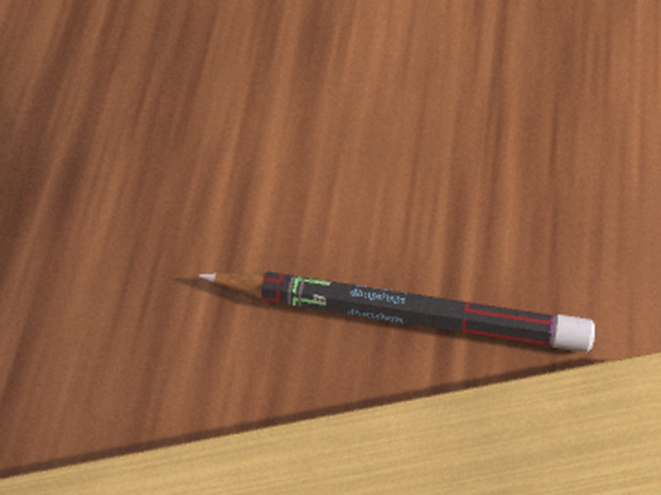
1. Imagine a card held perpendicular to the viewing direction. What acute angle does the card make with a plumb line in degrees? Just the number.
64
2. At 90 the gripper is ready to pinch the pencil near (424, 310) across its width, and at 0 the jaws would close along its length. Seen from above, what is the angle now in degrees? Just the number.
11
